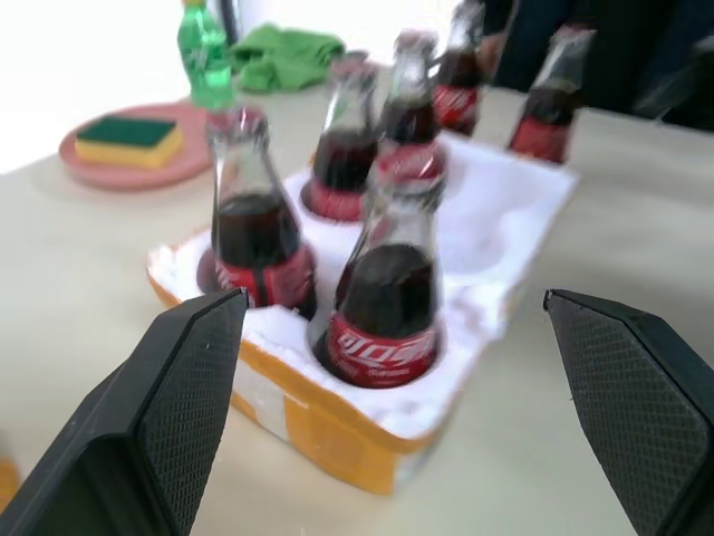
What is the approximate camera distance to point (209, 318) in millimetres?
79

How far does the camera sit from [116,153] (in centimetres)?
51.0

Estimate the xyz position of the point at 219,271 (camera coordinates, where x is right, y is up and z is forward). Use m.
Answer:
(-0.072, -0.002, 0.234)

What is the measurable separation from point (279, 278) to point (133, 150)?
0.373 meters

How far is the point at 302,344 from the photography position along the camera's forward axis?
0.210 m

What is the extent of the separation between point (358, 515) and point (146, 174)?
0.431 metres

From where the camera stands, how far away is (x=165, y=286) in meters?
0.243

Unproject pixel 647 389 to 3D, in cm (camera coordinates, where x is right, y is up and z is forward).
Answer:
(4.5, -1.9, 6.8)

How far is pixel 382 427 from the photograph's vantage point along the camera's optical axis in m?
0.182

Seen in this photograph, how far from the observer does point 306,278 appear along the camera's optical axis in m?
0.247

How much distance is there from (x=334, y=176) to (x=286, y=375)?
0.433 ft

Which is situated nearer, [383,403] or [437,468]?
[383,403]

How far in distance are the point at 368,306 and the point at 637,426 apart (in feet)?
0.395

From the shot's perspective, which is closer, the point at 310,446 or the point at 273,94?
the point at 310,446

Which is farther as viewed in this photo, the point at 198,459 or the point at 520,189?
the point at 520,189

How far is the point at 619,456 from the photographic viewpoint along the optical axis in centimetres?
7.5

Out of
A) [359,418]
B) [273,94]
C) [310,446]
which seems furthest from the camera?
[273,94]

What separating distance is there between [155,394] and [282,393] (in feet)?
0.537

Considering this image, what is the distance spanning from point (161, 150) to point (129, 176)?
4.7cm

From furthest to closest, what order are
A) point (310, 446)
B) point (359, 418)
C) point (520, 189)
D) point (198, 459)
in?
1. point (520, 189)
2. point (310, 446)
3. point (359, 418)
4. point (198, 459)

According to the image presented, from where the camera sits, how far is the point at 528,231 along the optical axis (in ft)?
0.933

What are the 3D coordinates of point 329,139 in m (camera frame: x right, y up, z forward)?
(-0.016, 0.079, 0.271)

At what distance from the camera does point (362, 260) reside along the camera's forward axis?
18.3 cm
